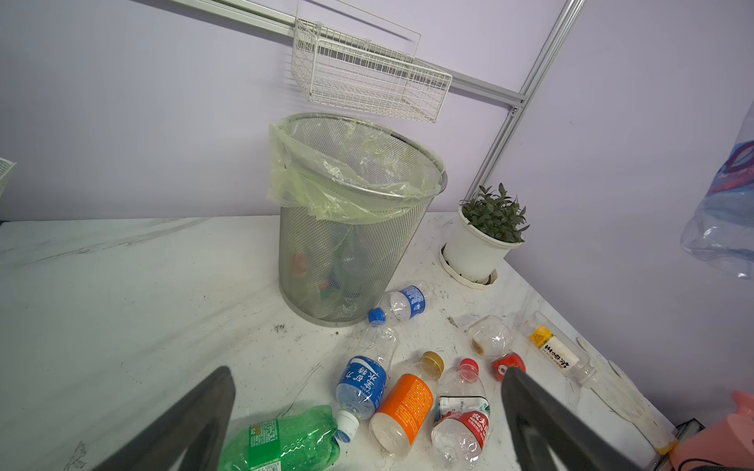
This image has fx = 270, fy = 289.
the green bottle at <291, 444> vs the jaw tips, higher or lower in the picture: lower
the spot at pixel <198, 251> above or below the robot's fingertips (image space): above
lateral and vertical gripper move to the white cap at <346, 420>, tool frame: left 26 mm and down 262 mm
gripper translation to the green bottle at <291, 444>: left 84 mm, down 241 mm and forward 103 mm
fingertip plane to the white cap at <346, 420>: 138 mm
